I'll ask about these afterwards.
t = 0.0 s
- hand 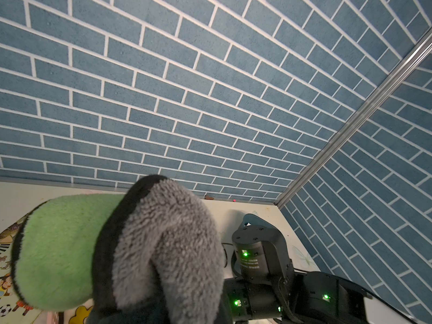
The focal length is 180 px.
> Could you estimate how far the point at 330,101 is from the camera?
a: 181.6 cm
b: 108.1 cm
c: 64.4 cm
c
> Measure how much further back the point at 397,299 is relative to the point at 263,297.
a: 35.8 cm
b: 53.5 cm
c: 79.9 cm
a
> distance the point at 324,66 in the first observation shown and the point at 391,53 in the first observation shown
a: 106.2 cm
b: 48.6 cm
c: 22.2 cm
c
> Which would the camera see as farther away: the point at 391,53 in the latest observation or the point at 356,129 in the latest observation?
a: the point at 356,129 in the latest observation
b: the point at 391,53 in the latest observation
a
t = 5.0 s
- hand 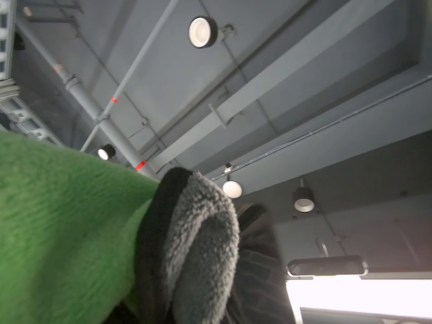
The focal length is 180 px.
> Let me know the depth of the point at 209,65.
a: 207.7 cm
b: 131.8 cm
a
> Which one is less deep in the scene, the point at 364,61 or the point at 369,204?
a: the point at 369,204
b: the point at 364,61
b
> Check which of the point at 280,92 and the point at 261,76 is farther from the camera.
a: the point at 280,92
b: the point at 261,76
a
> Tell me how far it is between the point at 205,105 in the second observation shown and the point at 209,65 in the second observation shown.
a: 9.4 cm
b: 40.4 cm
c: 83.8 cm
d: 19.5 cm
b
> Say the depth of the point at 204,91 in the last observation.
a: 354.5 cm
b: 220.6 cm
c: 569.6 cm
b
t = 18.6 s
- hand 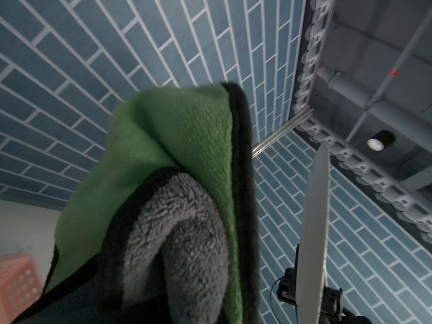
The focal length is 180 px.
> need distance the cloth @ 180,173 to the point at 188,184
0.5 cm
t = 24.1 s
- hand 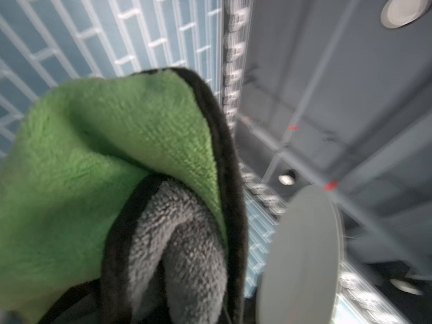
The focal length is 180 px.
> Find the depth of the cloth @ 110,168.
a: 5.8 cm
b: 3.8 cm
a
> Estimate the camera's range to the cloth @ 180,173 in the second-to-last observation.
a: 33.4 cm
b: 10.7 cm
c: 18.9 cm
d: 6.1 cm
d
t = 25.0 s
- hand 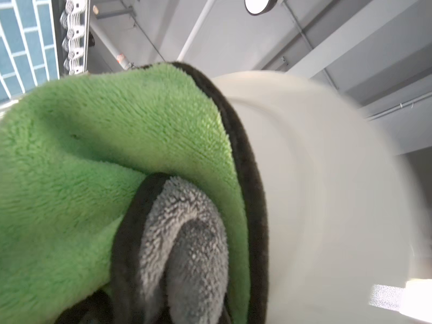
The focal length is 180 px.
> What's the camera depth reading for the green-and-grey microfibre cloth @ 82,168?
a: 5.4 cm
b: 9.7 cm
a
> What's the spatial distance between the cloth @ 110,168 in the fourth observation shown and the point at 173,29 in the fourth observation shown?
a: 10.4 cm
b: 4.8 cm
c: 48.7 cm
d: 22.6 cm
c
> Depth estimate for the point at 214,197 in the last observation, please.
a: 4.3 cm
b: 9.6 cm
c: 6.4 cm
c
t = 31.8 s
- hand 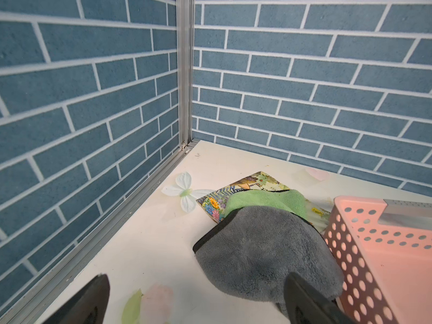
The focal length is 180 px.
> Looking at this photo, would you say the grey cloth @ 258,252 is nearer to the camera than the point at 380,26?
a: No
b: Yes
b
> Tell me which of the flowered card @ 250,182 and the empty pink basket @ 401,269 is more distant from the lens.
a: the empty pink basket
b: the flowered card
b
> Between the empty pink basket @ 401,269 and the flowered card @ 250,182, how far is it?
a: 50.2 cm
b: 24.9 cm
b
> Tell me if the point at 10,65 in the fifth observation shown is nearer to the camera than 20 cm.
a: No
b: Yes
a
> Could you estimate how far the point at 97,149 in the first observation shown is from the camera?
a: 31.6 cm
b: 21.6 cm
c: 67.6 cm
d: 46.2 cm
d
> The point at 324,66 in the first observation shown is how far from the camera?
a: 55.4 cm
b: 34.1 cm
a
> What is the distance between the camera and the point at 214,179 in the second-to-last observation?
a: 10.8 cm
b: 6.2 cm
b
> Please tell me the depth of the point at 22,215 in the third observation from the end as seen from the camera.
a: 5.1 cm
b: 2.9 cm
a
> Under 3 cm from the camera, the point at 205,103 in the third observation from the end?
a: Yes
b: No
b
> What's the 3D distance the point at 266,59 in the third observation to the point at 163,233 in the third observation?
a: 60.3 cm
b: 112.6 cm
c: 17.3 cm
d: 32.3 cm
a
